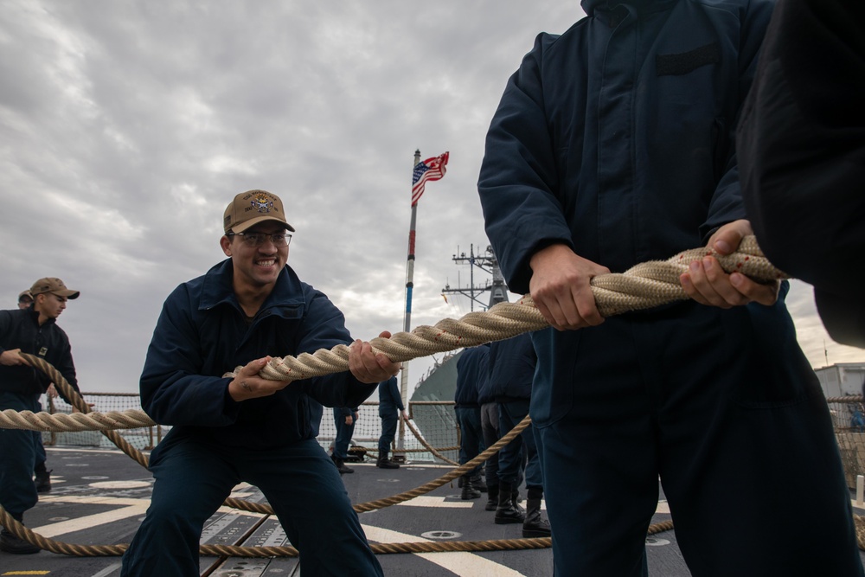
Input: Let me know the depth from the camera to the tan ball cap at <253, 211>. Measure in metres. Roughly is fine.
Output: approx. 2.18m
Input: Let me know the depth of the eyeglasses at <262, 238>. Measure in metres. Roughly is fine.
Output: approx. 2.16m
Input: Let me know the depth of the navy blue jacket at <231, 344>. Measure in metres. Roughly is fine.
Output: approx. 2.10m
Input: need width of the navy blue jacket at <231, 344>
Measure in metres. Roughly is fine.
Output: approx. 0.55m
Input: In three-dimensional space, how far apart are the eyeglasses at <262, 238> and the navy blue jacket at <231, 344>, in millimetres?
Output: approx. 338mm
